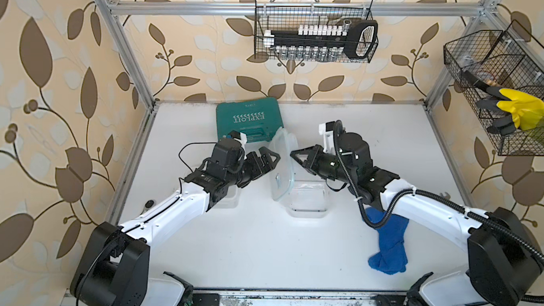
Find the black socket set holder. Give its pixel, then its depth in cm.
(311, 43), 86.6 cm
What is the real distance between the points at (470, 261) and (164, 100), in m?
1.165
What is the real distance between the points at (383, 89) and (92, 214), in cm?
113.4
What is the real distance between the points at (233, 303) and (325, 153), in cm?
45.7
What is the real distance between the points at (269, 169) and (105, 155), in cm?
57.3
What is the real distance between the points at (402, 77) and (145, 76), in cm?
102.5
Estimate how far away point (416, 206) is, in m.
0.540
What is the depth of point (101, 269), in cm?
45.3
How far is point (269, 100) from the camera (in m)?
1.220
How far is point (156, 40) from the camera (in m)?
1.046
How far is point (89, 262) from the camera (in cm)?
43.6
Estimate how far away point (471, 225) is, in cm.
46.1
